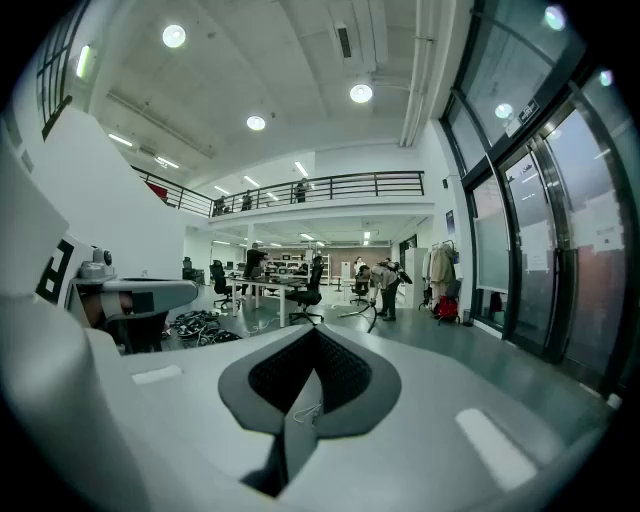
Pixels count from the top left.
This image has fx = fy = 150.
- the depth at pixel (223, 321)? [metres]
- 2.18 metres
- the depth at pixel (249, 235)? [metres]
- 4.50 metres
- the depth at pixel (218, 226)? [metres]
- 4.93 metres
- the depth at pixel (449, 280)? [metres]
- 2.07 metres
